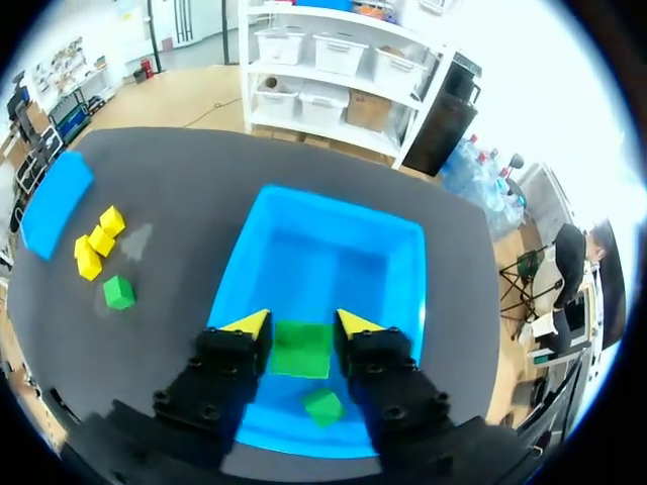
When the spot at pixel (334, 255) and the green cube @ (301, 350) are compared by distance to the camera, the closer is the green cube @ (301, 350).
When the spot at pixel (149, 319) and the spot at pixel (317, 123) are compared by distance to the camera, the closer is the spot at pixel (149, 319).
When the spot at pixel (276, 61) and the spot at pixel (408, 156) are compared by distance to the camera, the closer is the spot at pixel (276, 61).
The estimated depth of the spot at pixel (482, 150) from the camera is 108.8 cm.
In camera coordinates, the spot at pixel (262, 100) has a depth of 115.8 cm.
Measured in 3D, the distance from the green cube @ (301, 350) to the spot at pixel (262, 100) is 144.8 cm.
